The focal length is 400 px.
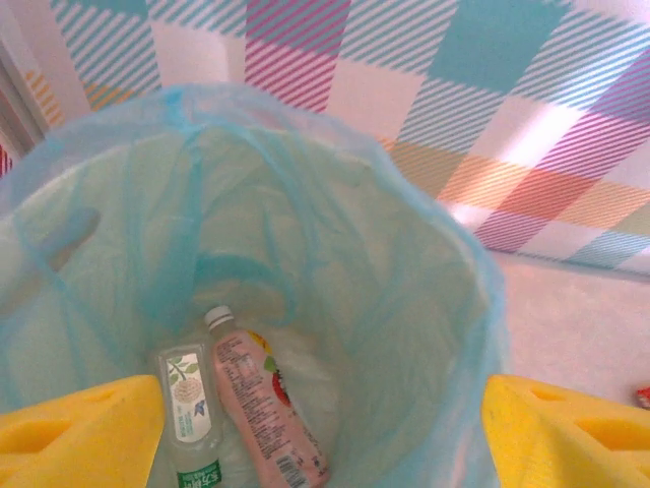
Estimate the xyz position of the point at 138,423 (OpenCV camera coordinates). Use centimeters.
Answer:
(-3.8, 3.7, 8.2)

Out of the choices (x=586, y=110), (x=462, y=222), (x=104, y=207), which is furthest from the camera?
(x=462, y=222)

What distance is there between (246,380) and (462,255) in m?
0.264

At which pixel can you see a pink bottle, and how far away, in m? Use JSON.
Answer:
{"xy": [269, 417], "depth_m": 0.379}

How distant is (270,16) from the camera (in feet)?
1.145

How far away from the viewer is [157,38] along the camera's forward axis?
373 millimetres

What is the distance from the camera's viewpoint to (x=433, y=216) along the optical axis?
0.747 ft

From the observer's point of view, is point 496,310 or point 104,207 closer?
point 496,310

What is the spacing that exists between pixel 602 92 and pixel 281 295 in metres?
0.373

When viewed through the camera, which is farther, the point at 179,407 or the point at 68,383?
the point at 179,407

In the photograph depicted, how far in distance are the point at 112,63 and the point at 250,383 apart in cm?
35.1

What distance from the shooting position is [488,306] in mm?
210

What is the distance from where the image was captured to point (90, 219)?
23.8cm

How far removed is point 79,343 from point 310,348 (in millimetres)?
243

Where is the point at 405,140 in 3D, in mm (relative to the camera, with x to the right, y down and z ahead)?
(100, -121, 461)

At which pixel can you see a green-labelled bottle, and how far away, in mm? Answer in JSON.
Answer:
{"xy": [188, 407], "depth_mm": 371}

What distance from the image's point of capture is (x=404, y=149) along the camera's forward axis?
18.63 inches

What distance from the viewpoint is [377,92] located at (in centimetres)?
40.7

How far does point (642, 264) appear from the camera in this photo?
0.645 meters
